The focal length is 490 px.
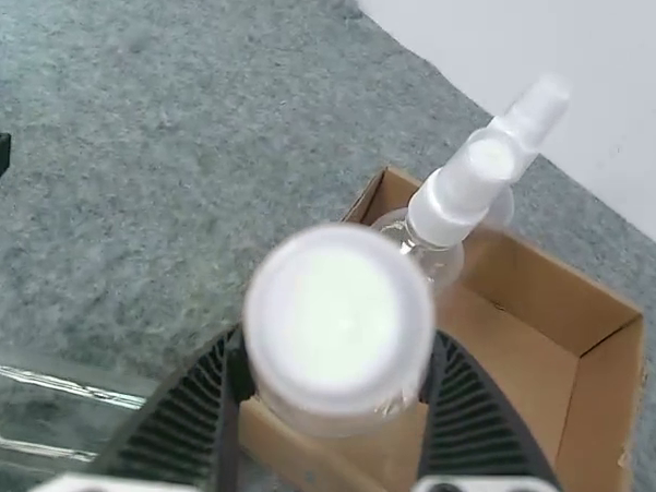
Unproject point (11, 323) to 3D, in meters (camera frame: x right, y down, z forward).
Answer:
(-0.144, 0.035, 0.229)

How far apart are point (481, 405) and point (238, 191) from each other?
0.24 meters

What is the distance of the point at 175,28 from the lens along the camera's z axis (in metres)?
0.39

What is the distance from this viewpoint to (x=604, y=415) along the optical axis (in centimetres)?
23.6

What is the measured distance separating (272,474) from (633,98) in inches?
13.17

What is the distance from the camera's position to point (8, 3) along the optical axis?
35.9cm

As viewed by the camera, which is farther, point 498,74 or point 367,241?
point 498,74

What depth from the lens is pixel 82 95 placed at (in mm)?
321

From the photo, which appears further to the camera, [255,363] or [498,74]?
[498,74]

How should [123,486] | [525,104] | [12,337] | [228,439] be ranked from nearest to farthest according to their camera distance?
1. [123,486]
2. [228,439]
3. [525,104]
4. [12,337]

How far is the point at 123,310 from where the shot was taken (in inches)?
9.62

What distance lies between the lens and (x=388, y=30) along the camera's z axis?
1.490ft

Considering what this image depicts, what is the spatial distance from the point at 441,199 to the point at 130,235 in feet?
0.60

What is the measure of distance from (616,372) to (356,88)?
0.891ft

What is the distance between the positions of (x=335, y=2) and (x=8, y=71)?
0.924ft

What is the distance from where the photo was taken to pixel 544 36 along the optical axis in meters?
0.36

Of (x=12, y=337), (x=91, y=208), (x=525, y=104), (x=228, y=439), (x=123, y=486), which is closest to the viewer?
(x=123, y=486)

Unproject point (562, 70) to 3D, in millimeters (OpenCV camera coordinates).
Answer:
(175, -131, 363)

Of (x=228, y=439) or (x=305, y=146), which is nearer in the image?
(x=228, y=439)

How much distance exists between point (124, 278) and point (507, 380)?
211 mm

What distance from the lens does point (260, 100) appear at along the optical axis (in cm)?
36.1

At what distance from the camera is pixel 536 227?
1.159 ft

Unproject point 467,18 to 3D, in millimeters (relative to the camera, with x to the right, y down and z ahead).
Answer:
(113, -185, 396)
